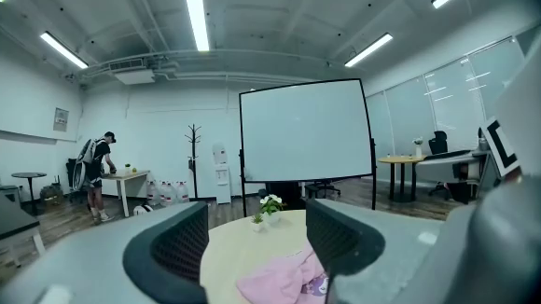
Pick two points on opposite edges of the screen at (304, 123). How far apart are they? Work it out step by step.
Real size: about 88.9 cm
Opposite edges: (302, 84), (308, 181)
Size in pixels = sqrt((308 - 302)^2 + (181 - 84)^2) = 97 px
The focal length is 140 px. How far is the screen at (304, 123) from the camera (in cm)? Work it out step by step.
Distance from the camera = focal length * real size / size in pixels = 140 * 88.9 / 97 = 128.3 cm
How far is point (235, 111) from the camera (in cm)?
329.1
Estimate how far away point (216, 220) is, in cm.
202.3
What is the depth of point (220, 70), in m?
3.011
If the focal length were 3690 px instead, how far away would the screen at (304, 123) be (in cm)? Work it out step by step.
Distance from the camera = focal length * real size / size in pixels = 3690 * 88.9 / 97 = 3381.9 cm
